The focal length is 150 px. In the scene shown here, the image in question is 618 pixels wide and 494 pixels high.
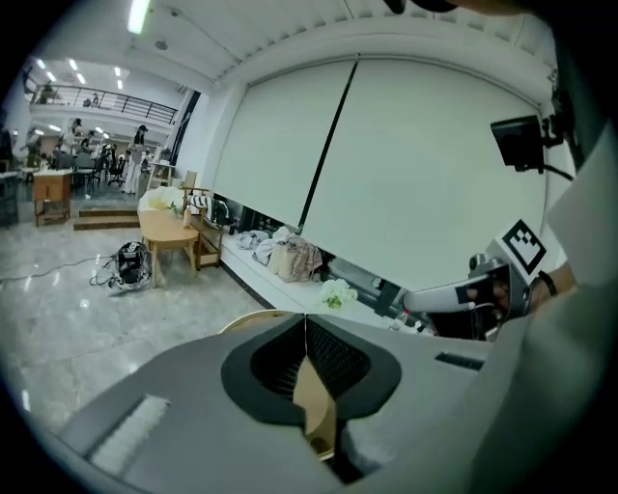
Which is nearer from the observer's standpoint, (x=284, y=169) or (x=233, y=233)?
(x=284, y=169)

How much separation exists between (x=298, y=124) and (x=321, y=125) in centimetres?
25.4

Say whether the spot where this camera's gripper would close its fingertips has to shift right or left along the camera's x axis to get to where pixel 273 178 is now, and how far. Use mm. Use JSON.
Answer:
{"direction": "left", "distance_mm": 350}

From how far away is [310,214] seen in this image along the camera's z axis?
3.835 ft

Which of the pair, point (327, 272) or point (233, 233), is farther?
point (233, 233)

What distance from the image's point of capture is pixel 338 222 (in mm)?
1057

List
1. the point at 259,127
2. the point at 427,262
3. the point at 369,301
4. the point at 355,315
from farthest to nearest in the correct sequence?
the point at 259,127 > the point at 369,301 > the point at 355,315 > the point at 427,262

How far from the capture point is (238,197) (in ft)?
5.309

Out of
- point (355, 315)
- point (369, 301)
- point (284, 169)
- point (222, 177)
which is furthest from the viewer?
point (222, 177)

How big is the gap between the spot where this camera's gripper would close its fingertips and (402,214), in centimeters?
97.2

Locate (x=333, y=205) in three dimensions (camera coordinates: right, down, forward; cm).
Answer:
(18.5, -29.2, 106.7)

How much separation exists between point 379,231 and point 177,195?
7.467 ft

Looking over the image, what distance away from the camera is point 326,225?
43.44 inches

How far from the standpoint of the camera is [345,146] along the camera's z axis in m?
0.983

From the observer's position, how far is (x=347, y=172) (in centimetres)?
99.6

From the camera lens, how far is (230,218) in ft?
4.620

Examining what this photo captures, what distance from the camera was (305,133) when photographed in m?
1.135

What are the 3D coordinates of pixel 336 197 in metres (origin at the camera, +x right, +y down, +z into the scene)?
(0.206, -0.348, 1.050)

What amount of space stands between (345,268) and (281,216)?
0.742 meters

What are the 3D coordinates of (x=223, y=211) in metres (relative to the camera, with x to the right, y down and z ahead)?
(-0.859, -0.324, 1.335)

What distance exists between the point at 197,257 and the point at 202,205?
0.546 meters

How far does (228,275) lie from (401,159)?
75.04 inches

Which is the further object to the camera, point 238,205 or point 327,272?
point 238,205

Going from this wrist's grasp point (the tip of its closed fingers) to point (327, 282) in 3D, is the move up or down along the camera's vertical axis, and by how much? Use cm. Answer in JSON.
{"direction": "down", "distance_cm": 9.2}

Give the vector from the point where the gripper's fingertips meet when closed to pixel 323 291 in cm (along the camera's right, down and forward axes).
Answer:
(4.2, 11.8, 39.2)

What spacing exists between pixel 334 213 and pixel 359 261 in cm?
39.8

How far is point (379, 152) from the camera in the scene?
0.871 m
